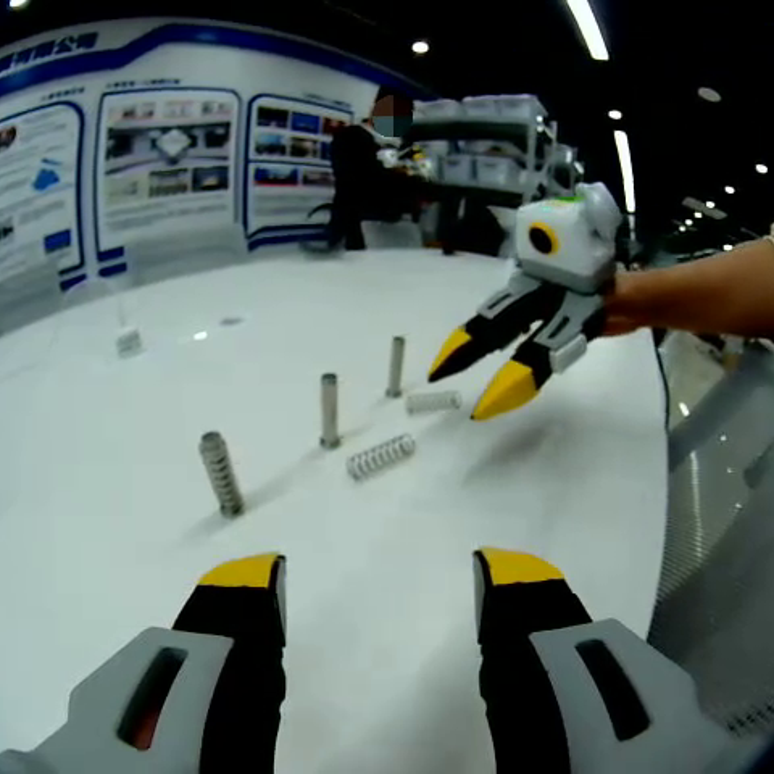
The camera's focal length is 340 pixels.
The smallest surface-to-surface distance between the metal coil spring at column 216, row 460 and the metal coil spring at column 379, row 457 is 7.2 cm.
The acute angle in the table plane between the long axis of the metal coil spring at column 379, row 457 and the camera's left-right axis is 39 degrees.
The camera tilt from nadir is 61 degrees.
